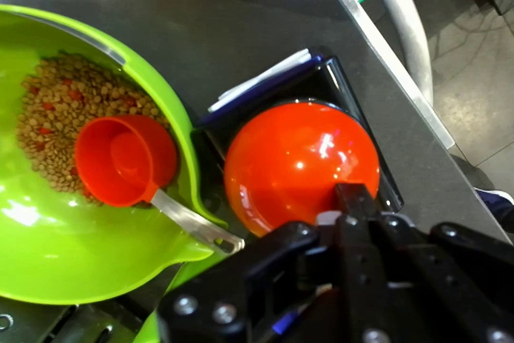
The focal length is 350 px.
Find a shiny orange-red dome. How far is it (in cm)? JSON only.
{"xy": [294, 156], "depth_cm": 16.8}
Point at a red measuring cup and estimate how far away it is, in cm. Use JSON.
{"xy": [127, 159], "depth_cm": 27.8}
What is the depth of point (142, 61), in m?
0.22
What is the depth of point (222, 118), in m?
0.21
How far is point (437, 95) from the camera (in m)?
1.15
